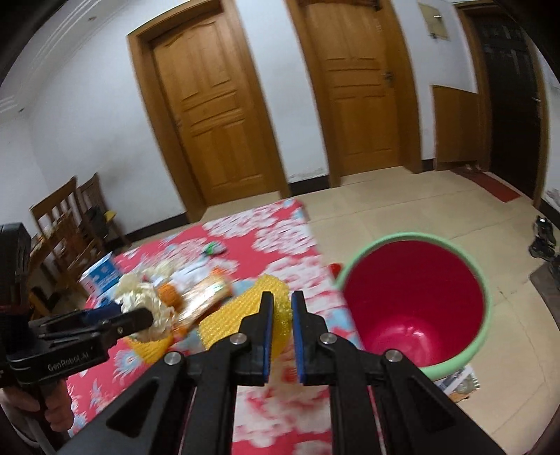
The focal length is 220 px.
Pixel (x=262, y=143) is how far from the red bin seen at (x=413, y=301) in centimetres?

176

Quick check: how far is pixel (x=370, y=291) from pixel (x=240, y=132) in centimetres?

180

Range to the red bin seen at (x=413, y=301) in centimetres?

39

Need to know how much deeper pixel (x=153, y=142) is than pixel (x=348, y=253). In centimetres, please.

35

